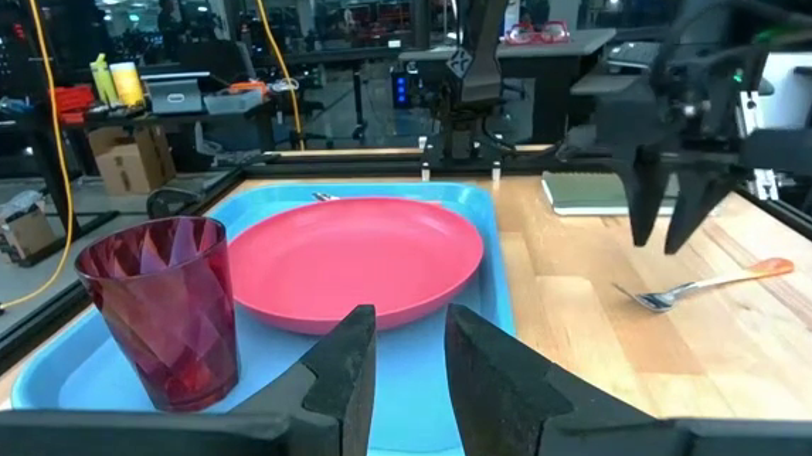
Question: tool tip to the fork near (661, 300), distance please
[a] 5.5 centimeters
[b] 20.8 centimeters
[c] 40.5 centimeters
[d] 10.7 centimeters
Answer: [c] 40.5 centimeters

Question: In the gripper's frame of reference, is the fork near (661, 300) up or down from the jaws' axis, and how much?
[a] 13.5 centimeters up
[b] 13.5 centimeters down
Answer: [b] 13.5 centimeters down

